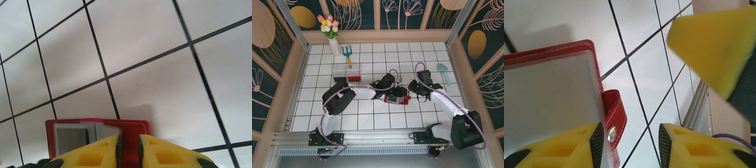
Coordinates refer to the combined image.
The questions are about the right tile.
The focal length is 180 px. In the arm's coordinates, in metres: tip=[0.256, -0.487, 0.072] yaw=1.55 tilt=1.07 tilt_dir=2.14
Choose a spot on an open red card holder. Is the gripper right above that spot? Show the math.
Open red card holder: pixel (541, 88)
Spot straight below the gripper: (583, 121)
Error right in the image: about -0.022 m
Error up in the image: about 0.023 m
Image right, in the arm's axes = (cos(yaw), sin(yaw)) = (cos(1.55), sin(1.55)) = (0.021, 1.000)
Image up, in the arm's axes = (-sin(yaw), cos(yaw)) = (-1.000, 0.021)
Move = error right * image right + error up * image up = -0.022 * (0.021, 1.000) + 0.023 * (-1.000, 0.021) = (-0.023, -0.022) m
New position = tip + move = (0.256, -0.487) + (-0.023, -0.022) = (0.233, -0.509) m
Length of the move = sqrt((-0.023)^2 + (-0.022)^2) = 0.032 m
Lined up (within 0.02 m)? 0.032 >= 0.02, so no
